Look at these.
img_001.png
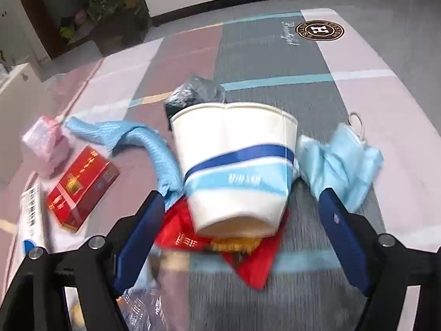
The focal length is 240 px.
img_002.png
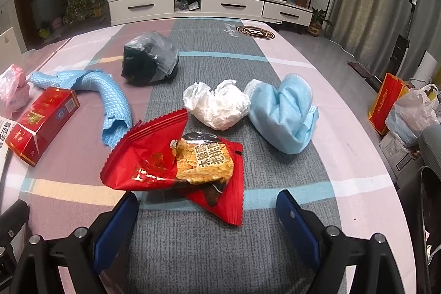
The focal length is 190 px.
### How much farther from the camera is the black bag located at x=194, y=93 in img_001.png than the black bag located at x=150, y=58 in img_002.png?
6.1 cm.

